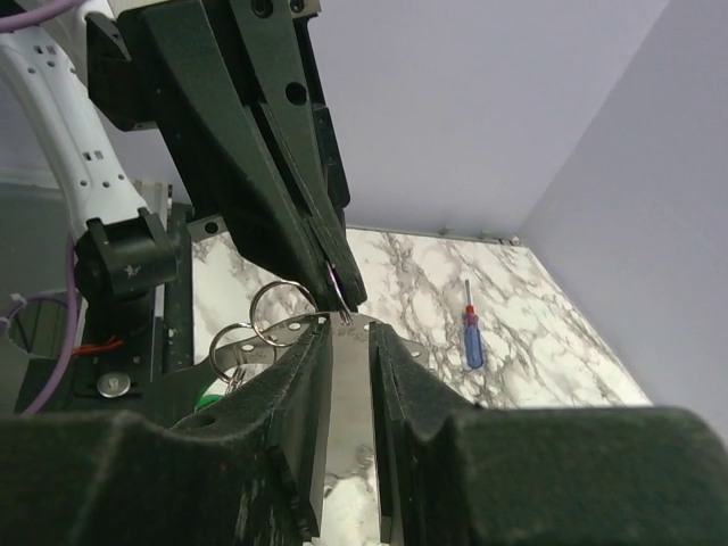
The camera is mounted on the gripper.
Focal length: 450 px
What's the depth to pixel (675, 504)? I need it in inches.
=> 1.1
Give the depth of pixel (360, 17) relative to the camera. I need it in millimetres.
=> 626
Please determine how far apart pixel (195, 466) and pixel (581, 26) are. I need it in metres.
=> 0.890
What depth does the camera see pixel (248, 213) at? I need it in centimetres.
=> 18.0
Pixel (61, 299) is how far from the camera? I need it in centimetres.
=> 50.5
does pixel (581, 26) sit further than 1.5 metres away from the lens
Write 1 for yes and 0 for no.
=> 0
